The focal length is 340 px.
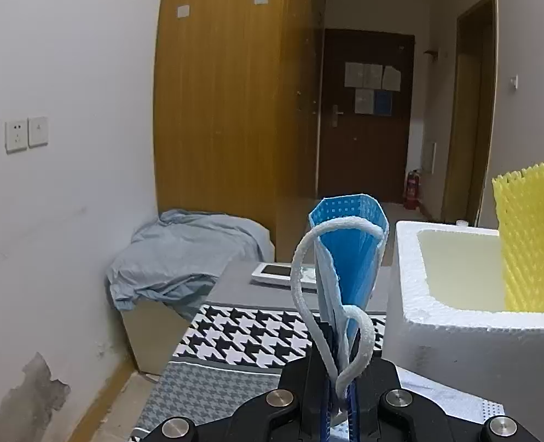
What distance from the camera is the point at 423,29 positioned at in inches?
125.50

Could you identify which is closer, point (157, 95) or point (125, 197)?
point (125, 197)

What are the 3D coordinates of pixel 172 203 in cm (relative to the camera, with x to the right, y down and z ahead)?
(-48.7, -8.7, 159.7)

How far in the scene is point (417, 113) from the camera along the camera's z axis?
3515 mm

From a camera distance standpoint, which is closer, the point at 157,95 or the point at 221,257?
the point at 221,257

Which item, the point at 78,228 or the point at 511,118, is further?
the point at 511,118

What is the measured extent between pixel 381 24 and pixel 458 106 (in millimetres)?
1616

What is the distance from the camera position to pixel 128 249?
128.3 cm

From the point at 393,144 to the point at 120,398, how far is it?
3.634 meters

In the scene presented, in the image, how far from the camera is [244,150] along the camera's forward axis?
4.748 ft

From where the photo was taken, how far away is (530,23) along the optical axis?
1.177 metres

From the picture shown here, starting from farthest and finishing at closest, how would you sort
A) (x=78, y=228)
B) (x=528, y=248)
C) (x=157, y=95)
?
(x=157, y=95), (x=78, y=228), (x=528, y=248)

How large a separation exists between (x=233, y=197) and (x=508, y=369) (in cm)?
143.4

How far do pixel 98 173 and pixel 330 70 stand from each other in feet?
10.398

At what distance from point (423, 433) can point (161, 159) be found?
1620 mm

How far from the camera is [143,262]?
1.195m

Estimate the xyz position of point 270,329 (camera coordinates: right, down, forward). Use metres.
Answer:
(-0.005, 0.138, 0.416)

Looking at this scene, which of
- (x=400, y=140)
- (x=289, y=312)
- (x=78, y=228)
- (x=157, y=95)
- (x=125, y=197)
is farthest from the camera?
(x=400, y=140)

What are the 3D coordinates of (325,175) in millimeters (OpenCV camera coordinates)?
(626, -540, 3963)

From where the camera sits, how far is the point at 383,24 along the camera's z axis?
329.0 centimetres

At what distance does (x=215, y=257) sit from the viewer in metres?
1.203

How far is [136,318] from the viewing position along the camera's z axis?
1.170 m

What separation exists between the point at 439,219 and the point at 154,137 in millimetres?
2519
